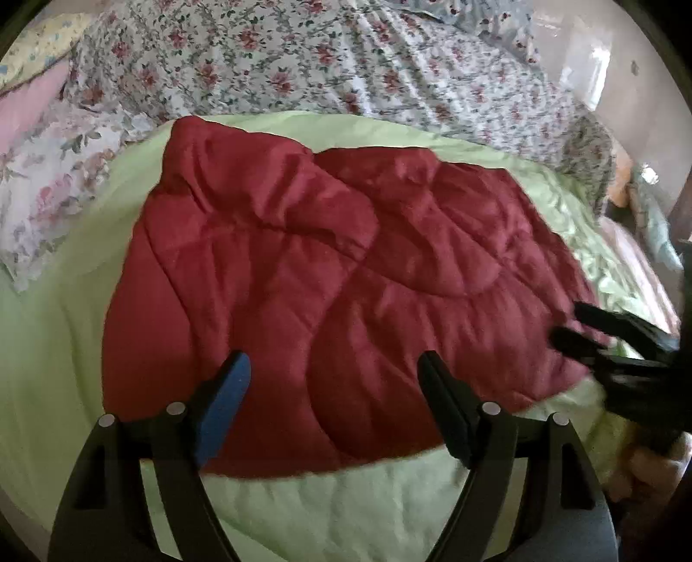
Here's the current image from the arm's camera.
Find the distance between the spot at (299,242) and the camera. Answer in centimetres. around 17.4 centimetres
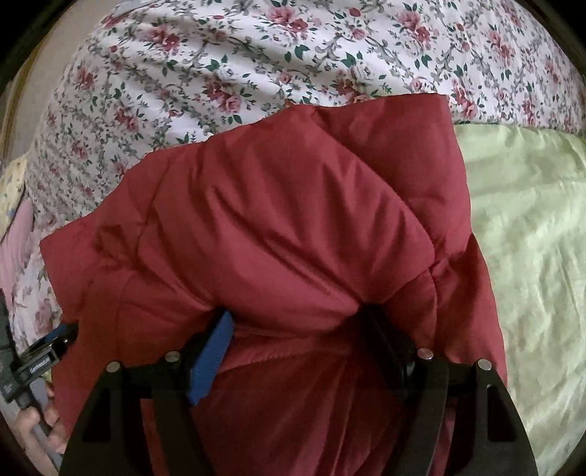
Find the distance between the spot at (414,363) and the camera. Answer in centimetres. around 6.5 centimetres
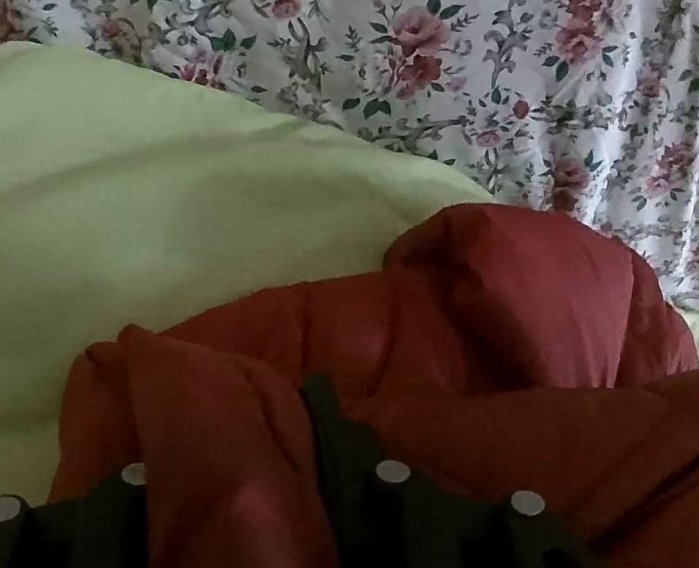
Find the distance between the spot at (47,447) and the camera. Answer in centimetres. around 13.4 centimetres
